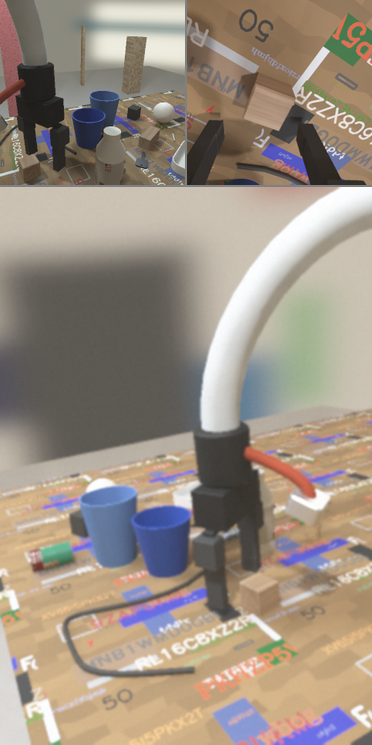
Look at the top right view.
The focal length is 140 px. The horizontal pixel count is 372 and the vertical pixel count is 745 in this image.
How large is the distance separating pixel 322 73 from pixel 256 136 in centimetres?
10.0

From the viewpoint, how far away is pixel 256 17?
0.110 m

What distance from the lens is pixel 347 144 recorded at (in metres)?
0.170

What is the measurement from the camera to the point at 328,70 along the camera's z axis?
13.3cm

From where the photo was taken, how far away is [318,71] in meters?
0.133

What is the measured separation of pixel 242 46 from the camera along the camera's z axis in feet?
0.389

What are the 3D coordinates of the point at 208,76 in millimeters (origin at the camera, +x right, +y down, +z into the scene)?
(-69, -16, 128)

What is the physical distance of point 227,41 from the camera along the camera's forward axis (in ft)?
0.381

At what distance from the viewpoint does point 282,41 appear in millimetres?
119

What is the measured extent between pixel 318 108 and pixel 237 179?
0.148 meters

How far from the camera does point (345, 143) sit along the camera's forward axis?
6.69 inches

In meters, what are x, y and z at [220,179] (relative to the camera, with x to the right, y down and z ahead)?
(-0.083, 0.123, 0.188)

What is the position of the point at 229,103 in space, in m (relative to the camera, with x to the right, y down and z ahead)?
(-0.053, 0.012, 0.141)

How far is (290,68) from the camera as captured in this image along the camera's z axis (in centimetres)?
13.0
